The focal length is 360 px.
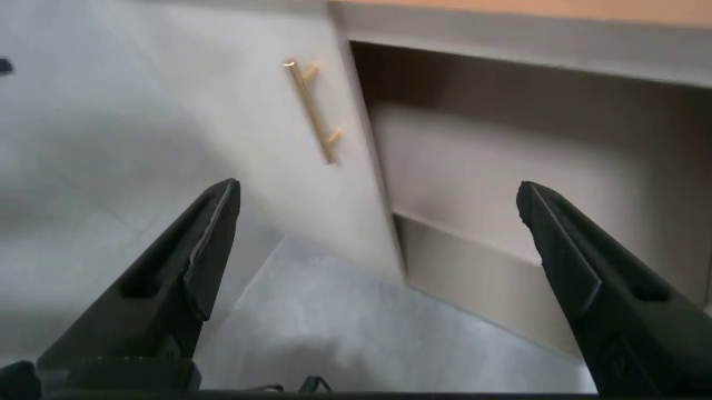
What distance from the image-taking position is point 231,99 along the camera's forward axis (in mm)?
488

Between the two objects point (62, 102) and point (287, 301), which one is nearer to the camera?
point (62, 102)

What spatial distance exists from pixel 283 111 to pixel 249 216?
53.6 centimetres

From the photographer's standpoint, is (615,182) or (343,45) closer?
(343,45)

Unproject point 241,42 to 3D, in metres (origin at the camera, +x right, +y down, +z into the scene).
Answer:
(-0.117, -0.162, 0.377)

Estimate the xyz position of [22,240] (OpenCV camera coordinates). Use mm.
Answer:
(-500, 63, 546)

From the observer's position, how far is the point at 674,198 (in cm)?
48.2

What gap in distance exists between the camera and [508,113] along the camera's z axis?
24.90 inches

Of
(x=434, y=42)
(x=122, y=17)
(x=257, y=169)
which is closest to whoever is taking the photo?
(x=434, y=42)

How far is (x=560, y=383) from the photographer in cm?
71.0

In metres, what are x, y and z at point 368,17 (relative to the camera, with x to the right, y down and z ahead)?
(0.010, -0.141, 0.283)

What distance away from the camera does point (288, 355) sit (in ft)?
2.839

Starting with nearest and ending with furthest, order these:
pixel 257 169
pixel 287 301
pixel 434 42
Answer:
pixel 434 42 < pixel 257 169 < pixel 287 301

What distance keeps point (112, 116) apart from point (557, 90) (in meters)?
0.740

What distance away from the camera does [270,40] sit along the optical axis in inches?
13.78

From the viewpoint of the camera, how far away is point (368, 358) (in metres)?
0.821

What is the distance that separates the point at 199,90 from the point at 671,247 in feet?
2.128

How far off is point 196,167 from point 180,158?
4.1 centimetres

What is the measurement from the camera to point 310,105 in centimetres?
36.9

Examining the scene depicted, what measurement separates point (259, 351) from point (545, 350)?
642 millimetres

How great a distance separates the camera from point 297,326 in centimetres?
90.1

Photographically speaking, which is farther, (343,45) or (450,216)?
(450,216)

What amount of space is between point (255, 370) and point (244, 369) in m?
0.030
